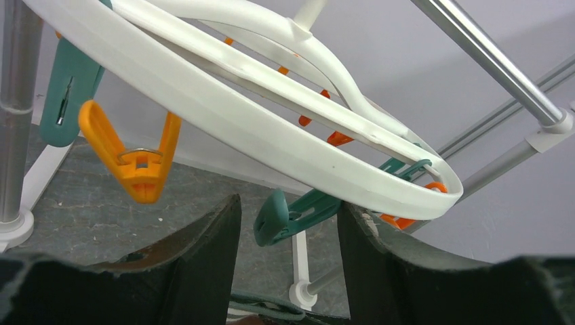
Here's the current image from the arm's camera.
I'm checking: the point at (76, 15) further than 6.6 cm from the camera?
yes
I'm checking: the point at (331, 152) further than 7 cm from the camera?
yes
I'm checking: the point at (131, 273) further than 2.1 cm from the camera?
yes
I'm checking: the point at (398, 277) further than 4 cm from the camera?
yes
